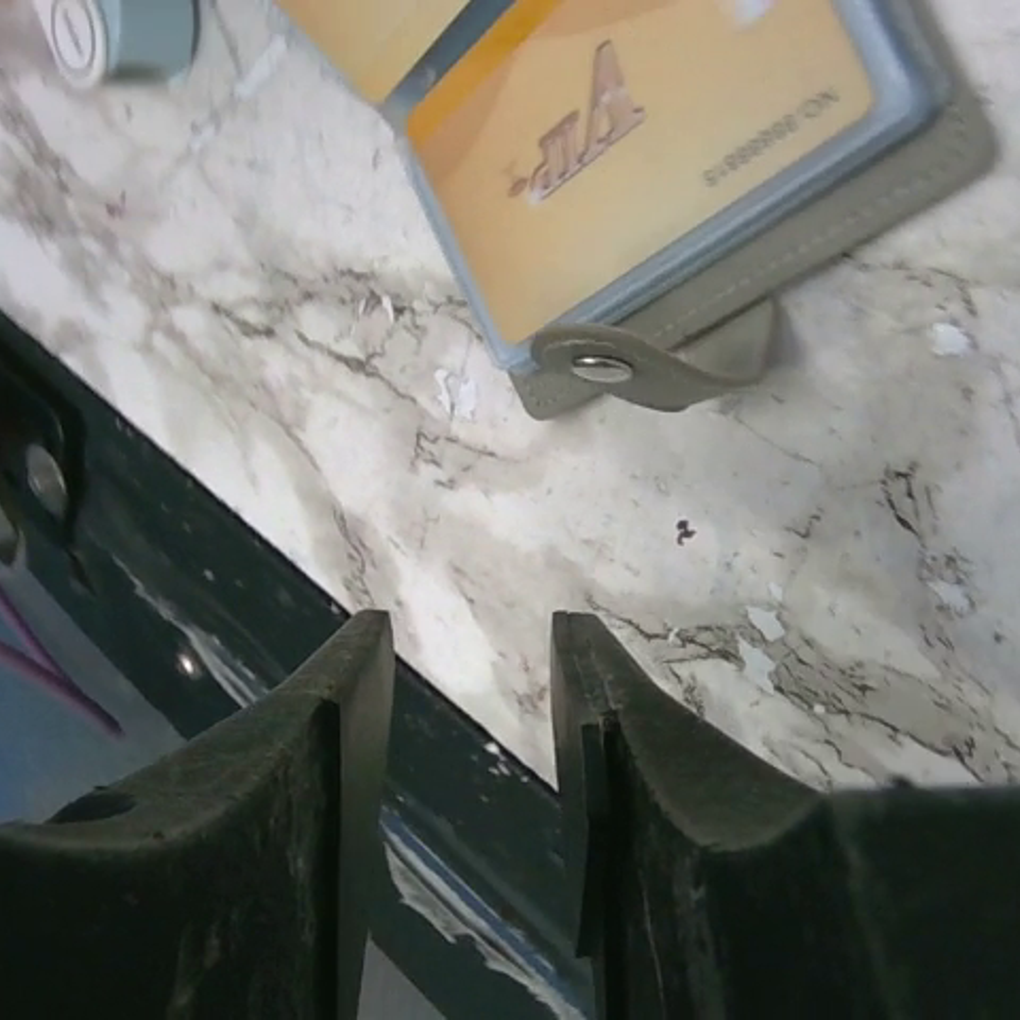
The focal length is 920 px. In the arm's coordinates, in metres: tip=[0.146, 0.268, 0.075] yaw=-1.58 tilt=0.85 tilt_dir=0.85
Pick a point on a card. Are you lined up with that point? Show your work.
Card: pixel (651, 128)
Spot straight below the gripper: (681, 519)
Gap right in the image ~ -0.002 m
Gap up in the image ~ 0.076 m
Image right, in the arm's axes = (cos(yaw), sin(yaw)) = (cos(-1.58), sin(-1.58)) = (-0.009, -1.000)
Image up, in the arm's axes = (-sin(yaw), cos(yaw)) = (1.000, -0.009)
Move = gap right * image right + gap up * image up = -0.002 * (-0.009, -1.000) + 0.076 * (1.000, -0.009) = (0.076, 0.001) m
Target = tip + move = (0.146, 0.268) + (0.076, 0.001) = (0.222, 0.269) m
Distance to move = sqrt(0.076**2 + 0.001**2) = 0.076 m
Lined up (within 0.02 m)? 0.076 >= 0.02, so no
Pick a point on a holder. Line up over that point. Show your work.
Holder: pixel (863, 202)
Spot straight below the gripper: (681, 519)
Gap right in the image ~ 0.033 m
Gap up in the image ~ 0.064 m
Image right, in the arm's axes = (cos(yaw), sin(yaw)) = (cos(-1.58), sin(-1.58)) = (-0.009, -1.000)
Image up, in the arm's axes = (-sin(yaw), cos(yaw)) = (1.000, -0.009)
Move = gap right * image right + gap up * image up = 0.033 * (-0.009, -1.000) + 0.064 * (1.000, -0.009) = (0.064, -0.034) m
Target = tip + move = (0.146, 0.268) + (0.064, -0.034) = (0.210, 0.234) m
Distance to move = sqrt(0.064**2 + (-0.034)**2) = 0.072 m
Lined up before moving (within 0.02 m)? 0.072 >= 0.02, so no
